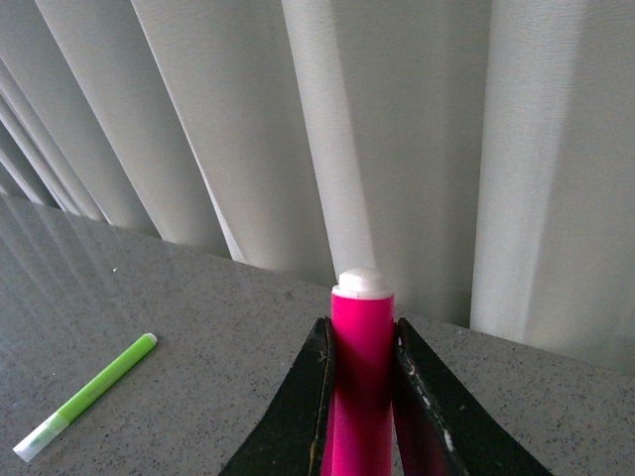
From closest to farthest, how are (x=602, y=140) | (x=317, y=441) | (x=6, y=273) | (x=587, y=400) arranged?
(x=317, y=441), (x=602, y=140), (x=587, y=400), (x=6, y=273)

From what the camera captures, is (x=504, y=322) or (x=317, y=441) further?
(x=504, y=322)

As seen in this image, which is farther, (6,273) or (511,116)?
(6,273)

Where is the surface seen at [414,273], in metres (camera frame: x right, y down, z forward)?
(0.092, 0.029, 0.378)

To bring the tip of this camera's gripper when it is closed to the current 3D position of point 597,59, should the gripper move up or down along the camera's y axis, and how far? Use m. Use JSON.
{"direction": "up", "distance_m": 0.108}

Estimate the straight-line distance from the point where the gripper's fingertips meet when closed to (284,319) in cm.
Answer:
30.3

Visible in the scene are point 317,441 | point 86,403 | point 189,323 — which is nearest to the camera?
point 317,441

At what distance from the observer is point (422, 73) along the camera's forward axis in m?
0.273

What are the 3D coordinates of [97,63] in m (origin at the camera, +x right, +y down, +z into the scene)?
(-0.224, -0.183, 0.399)

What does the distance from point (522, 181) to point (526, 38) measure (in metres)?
0.079

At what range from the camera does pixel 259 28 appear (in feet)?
1.072

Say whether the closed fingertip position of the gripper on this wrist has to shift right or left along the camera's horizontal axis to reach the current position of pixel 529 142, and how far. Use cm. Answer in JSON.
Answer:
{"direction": "right", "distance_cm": 10.7}

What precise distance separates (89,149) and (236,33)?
0.334 meters

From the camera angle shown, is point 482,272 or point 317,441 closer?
point 317,441

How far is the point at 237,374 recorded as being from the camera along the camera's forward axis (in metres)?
0.350

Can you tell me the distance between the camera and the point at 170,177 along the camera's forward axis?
1.564 ft

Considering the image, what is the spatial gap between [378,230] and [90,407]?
301 millimetres

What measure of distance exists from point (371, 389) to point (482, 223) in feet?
0.736

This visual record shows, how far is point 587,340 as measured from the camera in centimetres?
31.6

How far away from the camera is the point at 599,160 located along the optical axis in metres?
0.215

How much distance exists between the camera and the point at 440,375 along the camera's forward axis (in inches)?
2.96

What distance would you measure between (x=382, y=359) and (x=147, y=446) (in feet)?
0.979

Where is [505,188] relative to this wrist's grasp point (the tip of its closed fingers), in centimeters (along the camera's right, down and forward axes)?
(10.7, -5.6, 14.1)

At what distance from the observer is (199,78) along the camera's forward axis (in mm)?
347

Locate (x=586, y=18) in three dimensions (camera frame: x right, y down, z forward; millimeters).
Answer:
(117, -98, 171)

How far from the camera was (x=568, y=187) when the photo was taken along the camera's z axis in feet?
0.734
